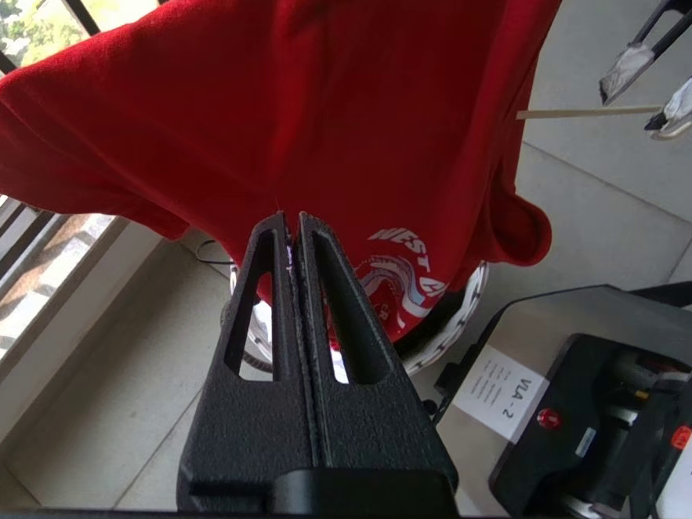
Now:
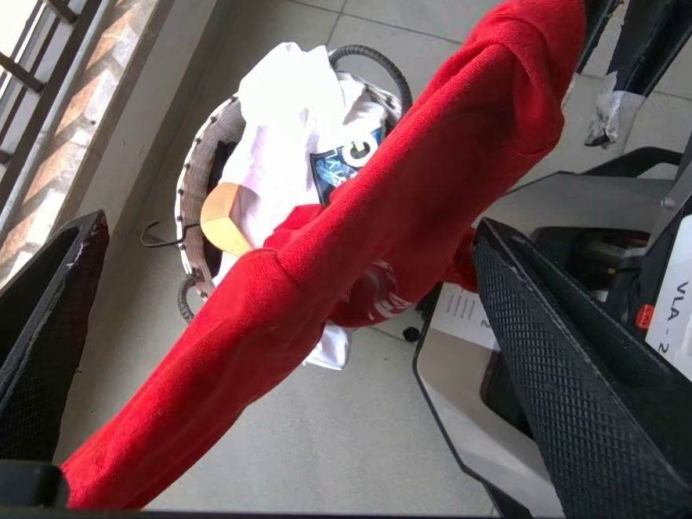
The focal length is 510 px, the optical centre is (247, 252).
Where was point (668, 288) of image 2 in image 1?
out of view
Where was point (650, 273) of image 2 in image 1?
[691, 398]
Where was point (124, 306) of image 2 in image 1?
[151, 314]
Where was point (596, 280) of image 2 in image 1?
[624, 398]
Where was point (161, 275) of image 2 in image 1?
[194, 293]
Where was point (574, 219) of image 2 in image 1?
[613, 334]
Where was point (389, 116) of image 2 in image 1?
hidden
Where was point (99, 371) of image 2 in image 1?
[112, 370]
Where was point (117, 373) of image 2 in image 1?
[128, 377]
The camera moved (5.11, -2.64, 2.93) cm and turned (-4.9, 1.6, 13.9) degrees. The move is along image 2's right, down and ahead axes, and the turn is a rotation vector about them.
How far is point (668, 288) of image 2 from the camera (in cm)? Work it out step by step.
Match in image 1: out of view, so can't triangulate
Estimated depth ~ 43.0 cm
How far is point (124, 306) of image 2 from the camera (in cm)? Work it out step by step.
Match in image 1: (151, 314)
Lens distortion: small
Without the rotation = (151, 314) rotated by (4.9, -1.6, -13.9) degrees = (150, 294)
Disparity in x = 150 - 124 = 26 px
Pixels from centre = 150 - 247 = -97 px
Depth = (focal length * move right - pixels from centre * move ahead) / disparity = (510 * 5.11 - (-97) * 2.93) / 26 = (2606.1 - (-284.21)) / 26 = 2890.31 / 26 = 111.2 cm
